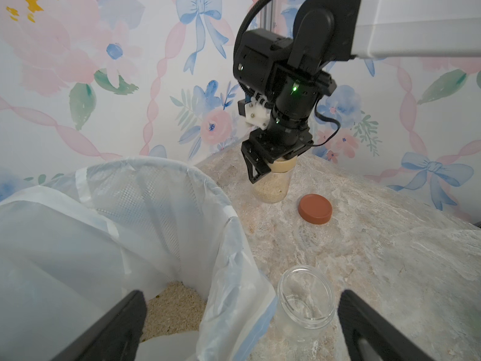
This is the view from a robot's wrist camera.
Q1. Comparing the gripper with the beige-lidded jar, is the gripper the one farther to the right? Answer in JSON.
A1. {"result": false}

Q2. In the photo, do the fingertips sit to the right or to the left of the rice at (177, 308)? Answer in JSON.
A2. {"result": "right"}

Q3. If you start at the rice and move toward the beige-lidded jar in the picture, do you go down or up? Answer in JSON.
A3. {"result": "up"}

Q4. Would going 8 cm forward take the gripper's fingertips beyond the rice? Answer in JSON.
A4. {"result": false}

